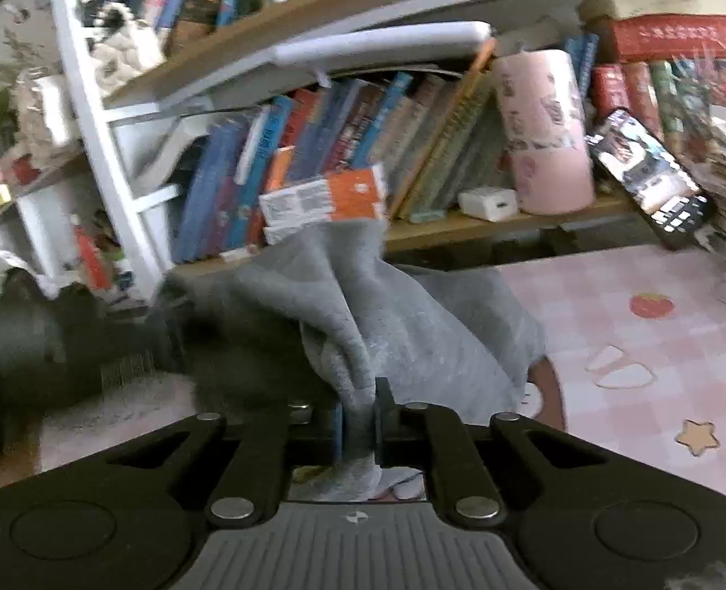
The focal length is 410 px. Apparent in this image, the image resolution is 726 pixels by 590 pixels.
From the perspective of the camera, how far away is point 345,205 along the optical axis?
0.467 metres

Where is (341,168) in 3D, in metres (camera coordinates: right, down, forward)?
(-0.026, -0.157, 0.500)

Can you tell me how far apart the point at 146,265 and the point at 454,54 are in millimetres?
493

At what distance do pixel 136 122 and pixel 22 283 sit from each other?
34.3 centimetres

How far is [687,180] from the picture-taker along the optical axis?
1.043 feet

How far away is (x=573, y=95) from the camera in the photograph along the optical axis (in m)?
0.343

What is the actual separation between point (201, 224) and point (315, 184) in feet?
0.763

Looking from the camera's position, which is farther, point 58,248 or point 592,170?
point 58,248

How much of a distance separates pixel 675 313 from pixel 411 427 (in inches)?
10.67

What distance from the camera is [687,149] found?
356mm

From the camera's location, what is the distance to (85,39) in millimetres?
426

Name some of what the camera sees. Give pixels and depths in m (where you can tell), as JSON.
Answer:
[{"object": "pink cylinder", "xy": [544, 140], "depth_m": 0.355}, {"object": "white charger", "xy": [488, 201], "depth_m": 0.415}, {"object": "grey garment", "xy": [402, 318]}, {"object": "pink checked table cover", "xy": [703, 363], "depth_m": 0.195}, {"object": "phone", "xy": [647, 173], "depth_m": 0.347}]

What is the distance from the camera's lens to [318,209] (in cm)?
47.6

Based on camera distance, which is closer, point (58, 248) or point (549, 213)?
point (549, 213)

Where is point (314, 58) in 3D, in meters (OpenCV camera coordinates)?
(-0.046, -0.229, 0.356)

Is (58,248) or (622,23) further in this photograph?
(58,248)

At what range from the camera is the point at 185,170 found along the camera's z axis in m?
0.567

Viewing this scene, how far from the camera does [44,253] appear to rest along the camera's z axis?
732 millimetres
